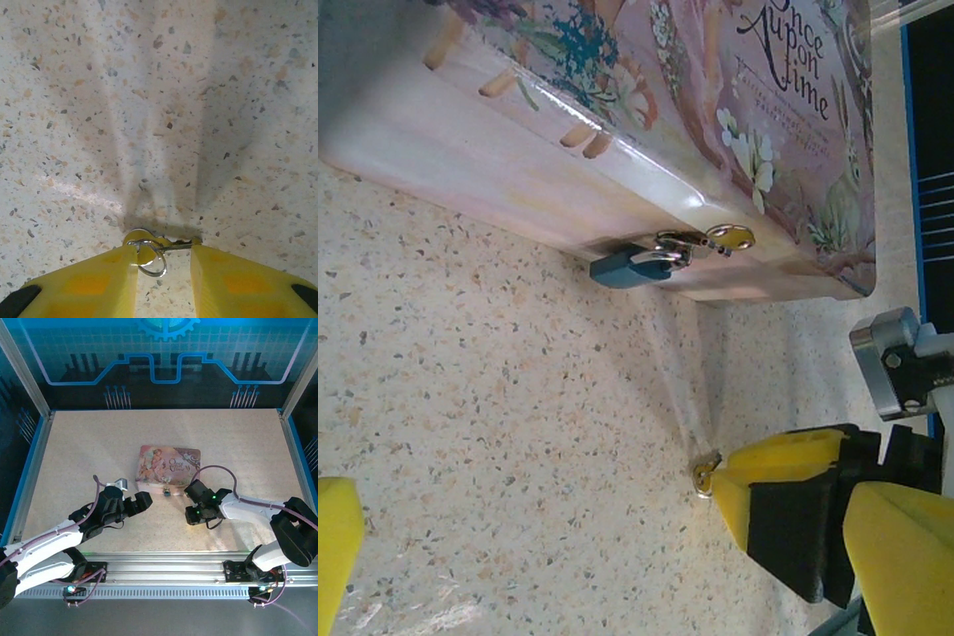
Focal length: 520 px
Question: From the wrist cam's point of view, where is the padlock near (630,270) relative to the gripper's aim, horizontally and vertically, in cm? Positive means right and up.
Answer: (+1.0, +0.0)

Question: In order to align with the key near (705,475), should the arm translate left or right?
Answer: right

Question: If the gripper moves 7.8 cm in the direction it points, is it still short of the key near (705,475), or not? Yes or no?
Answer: yes

